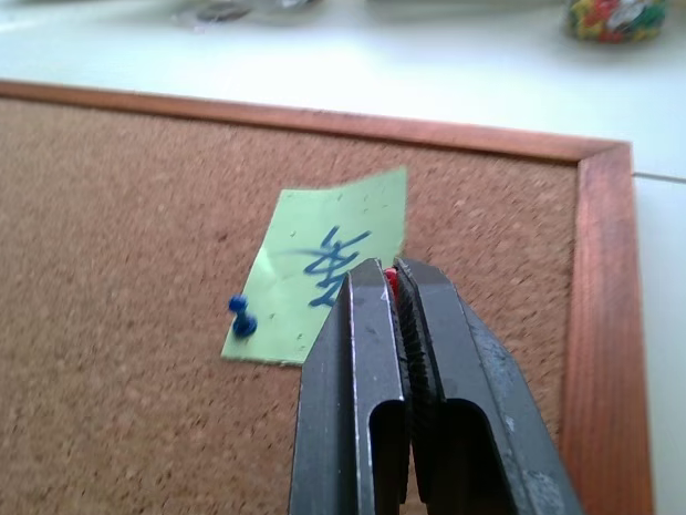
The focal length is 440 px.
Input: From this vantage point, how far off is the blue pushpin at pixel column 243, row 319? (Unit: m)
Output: 0.126 m
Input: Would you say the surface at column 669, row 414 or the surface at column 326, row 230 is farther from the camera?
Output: The surface at column 326, row 230
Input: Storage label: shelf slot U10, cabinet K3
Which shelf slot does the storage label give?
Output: The label gives shelf slot U10.
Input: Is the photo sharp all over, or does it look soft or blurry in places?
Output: It looks soft and somewhat blurry, especially toward the top of the photo.
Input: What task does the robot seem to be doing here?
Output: It seems to be pinning a piece of paper to a cork board.
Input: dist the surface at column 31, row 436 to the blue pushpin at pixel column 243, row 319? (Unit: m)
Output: 0.061 m
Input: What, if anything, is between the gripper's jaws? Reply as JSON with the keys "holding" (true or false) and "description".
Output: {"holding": true, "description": "a small red object, mostly hidden by the jaws"}
